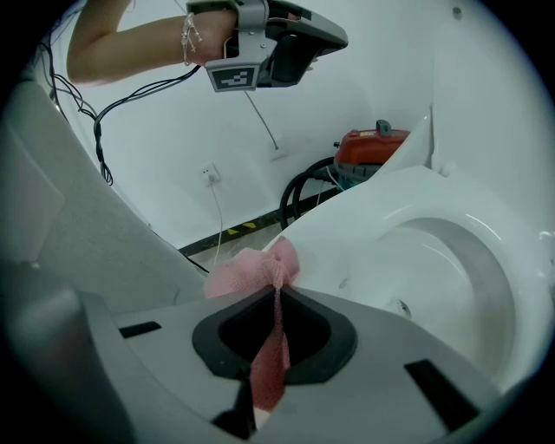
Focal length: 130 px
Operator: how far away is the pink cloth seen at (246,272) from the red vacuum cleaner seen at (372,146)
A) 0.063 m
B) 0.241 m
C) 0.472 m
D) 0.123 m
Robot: C) 0.472 m
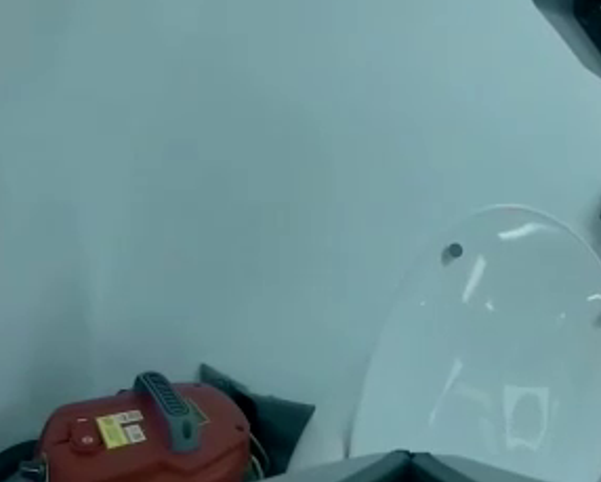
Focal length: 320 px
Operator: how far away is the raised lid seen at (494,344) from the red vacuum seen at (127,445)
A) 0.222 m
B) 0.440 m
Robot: B) 0.440 m
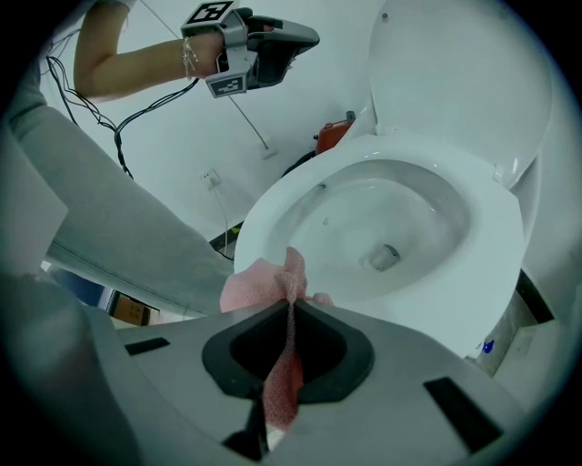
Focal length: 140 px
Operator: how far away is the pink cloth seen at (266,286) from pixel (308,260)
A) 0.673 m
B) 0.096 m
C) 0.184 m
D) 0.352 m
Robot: C) 0.184 m
